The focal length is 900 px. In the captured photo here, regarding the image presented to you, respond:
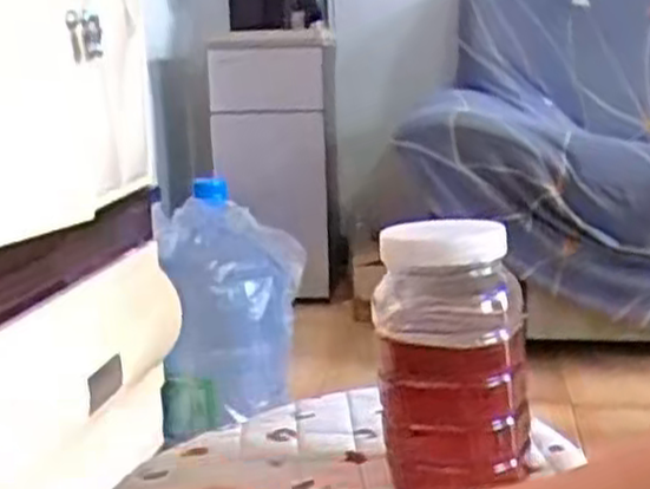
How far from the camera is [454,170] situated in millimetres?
1775

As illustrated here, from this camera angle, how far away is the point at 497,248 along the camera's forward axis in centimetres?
48.7

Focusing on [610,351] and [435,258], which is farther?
[610,351]

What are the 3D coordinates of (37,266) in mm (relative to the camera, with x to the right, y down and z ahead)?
(-302, 23, 939)

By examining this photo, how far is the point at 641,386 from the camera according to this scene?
1.688 m

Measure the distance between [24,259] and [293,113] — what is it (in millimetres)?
1536

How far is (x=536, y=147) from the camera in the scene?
6.521 feet

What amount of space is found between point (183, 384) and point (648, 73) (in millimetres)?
1419

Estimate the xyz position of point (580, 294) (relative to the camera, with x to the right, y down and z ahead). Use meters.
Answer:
(0.490, 0.096, 1.717)

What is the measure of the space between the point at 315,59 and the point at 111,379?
1402 mm

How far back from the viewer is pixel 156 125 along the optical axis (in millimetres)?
1843

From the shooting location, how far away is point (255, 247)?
4.622 feet

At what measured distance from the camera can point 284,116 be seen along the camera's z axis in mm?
2390

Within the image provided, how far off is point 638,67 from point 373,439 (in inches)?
72.78

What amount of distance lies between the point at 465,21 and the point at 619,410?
1101mm

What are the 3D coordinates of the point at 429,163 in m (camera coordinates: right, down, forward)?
(0.206, -0.159, 1.759)

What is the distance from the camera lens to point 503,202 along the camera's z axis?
1878 millimetres

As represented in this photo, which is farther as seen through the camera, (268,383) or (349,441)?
(268,383)

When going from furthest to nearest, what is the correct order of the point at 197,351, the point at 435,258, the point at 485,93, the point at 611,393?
the point at 485,93 > the point at 611,393 > the point at 197,351 > the point at 435,258

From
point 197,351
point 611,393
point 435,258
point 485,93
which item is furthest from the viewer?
point 485,93

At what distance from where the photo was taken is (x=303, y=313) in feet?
7.202

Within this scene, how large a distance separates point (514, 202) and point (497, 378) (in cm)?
144.3

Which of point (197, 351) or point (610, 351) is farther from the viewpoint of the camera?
point (610, 351)
